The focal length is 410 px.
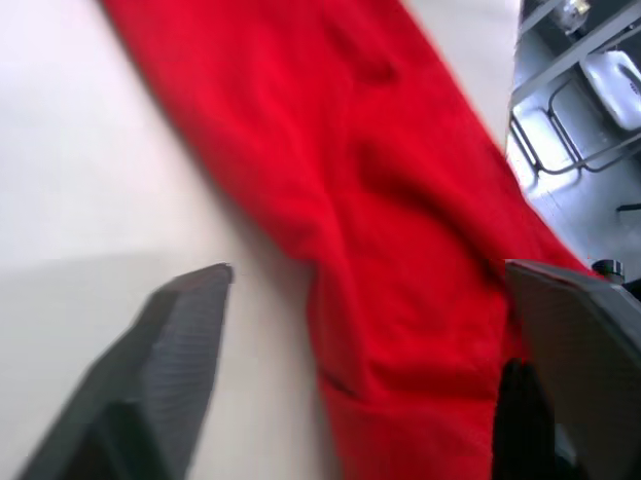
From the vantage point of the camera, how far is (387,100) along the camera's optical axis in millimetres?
202

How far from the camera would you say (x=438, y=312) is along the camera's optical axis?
0.152 meters

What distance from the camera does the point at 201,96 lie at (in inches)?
6.25

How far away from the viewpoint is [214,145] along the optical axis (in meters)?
0.149

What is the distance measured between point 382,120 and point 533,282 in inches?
4.91

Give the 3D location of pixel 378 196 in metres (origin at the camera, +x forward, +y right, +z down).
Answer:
(0.171, 0.024, -0.018)

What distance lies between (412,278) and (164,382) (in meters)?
0.111

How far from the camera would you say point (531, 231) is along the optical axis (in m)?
0.195

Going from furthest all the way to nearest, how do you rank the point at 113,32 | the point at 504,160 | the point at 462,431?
the point at 504,160
the point at 113,32
the point at 462,431

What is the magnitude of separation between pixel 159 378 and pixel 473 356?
0.116 meters

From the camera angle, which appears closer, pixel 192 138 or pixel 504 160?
pixel 192 138

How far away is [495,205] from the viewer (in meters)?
0.195

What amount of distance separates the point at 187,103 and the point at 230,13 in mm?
60

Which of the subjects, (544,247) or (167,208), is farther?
(544,247)

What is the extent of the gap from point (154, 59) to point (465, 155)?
150 mm

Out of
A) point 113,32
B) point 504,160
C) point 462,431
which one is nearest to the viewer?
point 462,431

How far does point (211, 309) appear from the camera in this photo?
8.7cm

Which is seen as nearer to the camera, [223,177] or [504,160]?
[223,177]

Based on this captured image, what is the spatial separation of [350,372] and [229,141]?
0.089m

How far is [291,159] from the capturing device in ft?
0.490

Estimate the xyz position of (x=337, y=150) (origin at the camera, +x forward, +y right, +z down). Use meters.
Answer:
(0.173, 0.007, -0.038)

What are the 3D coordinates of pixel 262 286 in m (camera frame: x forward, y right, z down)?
(0.145, -0.020, 0.016)

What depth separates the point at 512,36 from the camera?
1.203 ft
